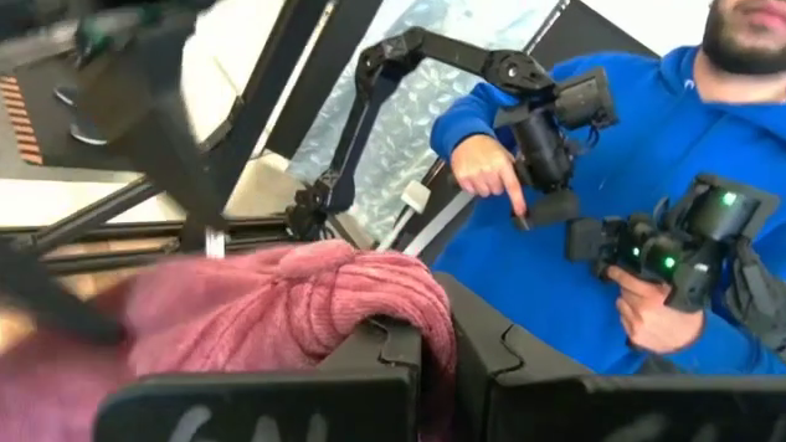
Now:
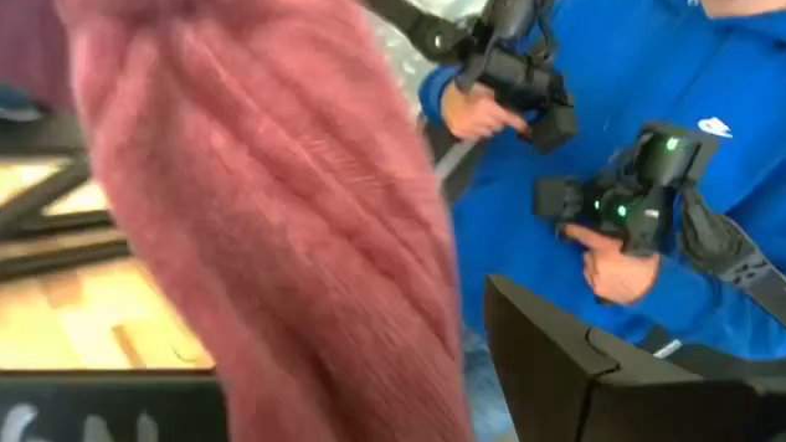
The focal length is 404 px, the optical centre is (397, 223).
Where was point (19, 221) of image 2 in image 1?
[85, 226]
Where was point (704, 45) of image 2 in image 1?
[696, 125]
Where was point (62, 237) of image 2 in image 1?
[116, 242]
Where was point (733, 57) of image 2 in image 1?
[722, 138]
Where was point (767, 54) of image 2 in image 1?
[754, 138]
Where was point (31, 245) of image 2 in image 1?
[92, 245]
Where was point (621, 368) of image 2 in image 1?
on the gripper
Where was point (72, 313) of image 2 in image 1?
hidden
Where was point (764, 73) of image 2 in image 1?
[750, 156]
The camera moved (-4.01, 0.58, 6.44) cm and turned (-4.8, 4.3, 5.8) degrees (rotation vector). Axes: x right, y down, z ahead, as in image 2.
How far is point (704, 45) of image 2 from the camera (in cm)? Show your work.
In image 1: (696, 125)
Lens distortion: small
Corrected for the turn = (696, 125) rotated by (4.8, -4.3, -5.8) degrees = (646, 66)
Shift in x = 646 − 704 = -58 px
Pixels from centre = 646 − 397 = 249 px
Depth = (focal length × move right − pixels from centre × move ahead) ÷ shift = (404 × (-4.01) − 249 × 6.44) ÷ (-58) = (-1620.04 − 1603.56) ÷ (-58) = -3223.6 ÷ (-58) = 55.6 cm
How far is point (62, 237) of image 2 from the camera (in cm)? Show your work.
In image 1: (116, 242)
Lens distortion: small
Corrected for the turn = (116, 242) rotated by (4.8, -4.3, -5.8) degrees = (71, 240)
Shift in x = 71 − 62 = 9 px, too small to triangulate
Estimated depth ≈ 47.9 cm
